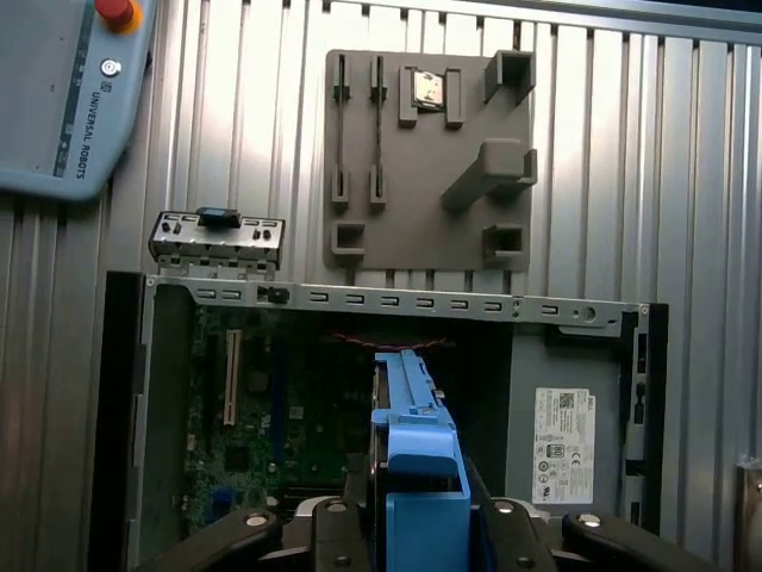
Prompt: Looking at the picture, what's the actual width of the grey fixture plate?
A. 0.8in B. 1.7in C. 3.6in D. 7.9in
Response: D.

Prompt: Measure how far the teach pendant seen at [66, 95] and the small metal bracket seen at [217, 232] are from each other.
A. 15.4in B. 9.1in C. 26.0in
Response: B.

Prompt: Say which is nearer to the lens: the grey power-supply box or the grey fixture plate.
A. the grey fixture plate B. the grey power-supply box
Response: B.

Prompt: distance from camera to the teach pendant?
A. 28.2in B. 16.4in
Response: B.

